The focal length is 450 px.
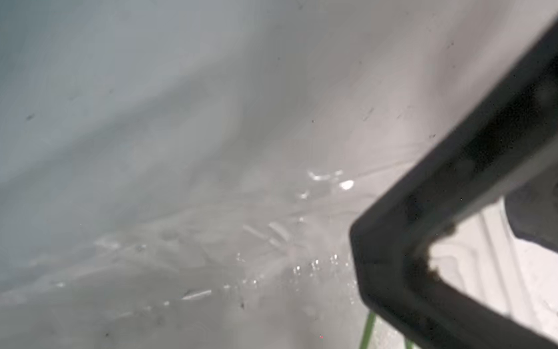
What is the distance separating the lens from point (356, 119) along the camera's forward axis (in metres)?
0.148

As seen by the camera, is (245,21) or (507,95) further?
(245,21)

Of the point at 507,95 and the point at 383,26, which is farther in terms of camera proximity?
the point at 383,26

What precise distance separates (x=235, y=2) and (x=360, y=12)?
4.1 cm

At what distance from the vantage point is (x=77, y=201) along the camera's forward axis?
0.472 feet

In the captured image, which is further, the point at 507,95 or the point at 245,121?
the point at 245,121

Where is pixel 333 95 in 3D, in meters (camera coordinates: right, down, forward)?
(0.019, -0.023, 0.149)

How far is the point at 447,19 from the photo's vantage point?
0.503 feet

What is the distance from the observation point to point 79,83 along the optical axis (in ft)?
0.492

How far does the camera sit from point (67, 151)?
0.481ft

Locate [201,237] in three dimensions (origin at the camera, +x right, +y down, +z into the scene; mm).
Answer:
(-23, 19, 142)

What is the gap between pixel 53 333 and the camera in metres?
0.138

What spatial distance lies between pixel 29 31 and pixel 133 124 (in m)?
0.041

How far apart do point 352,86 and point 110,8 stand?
0.260 feet

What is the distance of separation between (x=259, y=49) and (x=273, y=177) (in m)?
0.039

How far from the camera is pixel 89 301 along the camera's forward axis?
0.457ft

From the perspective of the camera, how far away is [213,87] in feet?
0.490

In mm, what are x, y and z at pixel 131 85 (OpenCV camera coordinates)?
(-45, -25, 150)

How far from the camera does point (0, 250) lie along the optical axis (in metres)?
0.142

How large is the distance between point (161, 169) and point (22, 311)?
0.057 meters

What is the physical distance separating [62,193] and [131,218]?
0.070 ft
